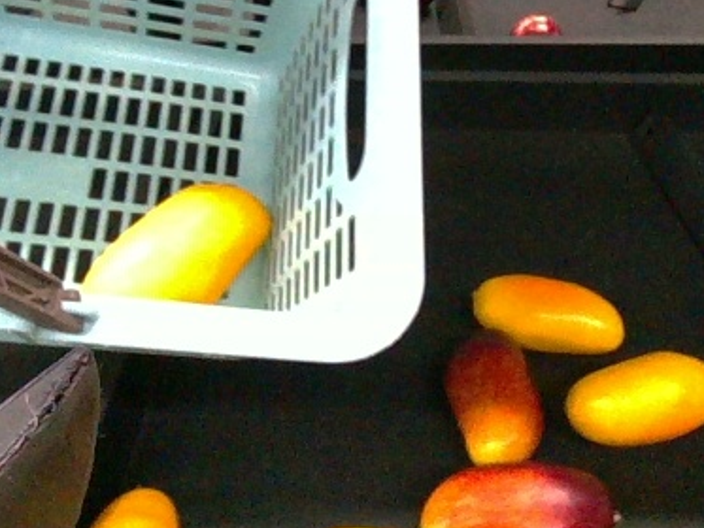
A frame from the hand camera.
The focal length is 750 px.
[request] i need the depth for the basket located at x=308, y=129
Measure in inches.
[reply] about 16.8 inches
[request] i need the depth for point x=53, y=332
Measure in inches.
[reply] about 10.5 inches
[request] i need the depth for point x=170, y=61
Measure in inches.
[reply] about 20.3 inches
[request] i need the depth for point x=453, y=402
Measure in inches.
[reply] about 22.1 inches
